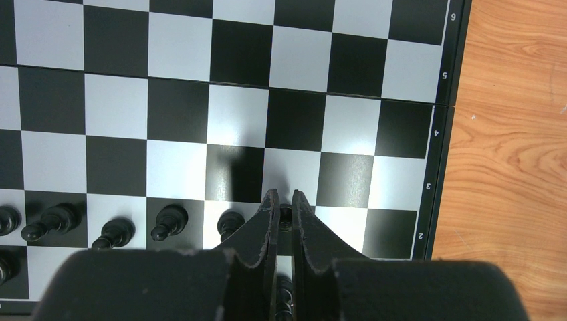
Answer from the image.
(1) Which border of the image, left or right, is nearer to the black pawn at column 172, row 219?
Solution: left
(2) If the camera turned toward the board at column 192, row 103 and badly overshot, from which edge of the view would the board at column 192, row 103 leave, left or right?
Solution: right
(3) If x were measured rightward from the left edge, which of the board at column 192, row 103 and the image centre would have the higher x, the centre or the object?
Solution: the centre
